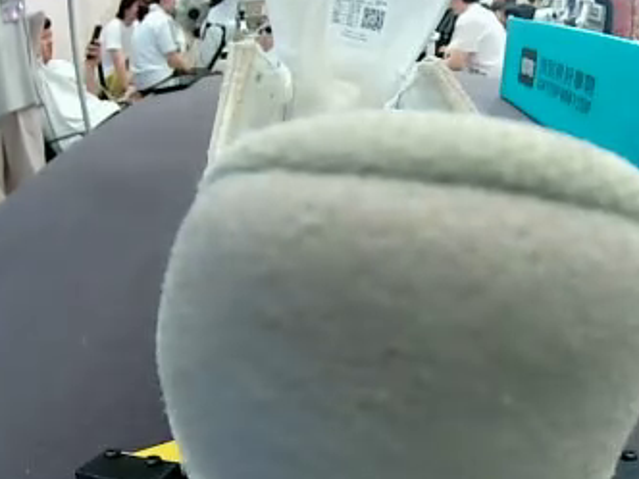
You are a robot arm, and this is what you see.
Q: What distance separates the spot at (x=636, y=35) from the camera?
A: 159 in.
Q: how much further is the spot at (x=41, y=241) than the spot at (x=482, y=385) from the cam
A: 9 in.
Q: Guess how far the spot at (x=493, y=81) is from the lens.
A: 29 in.
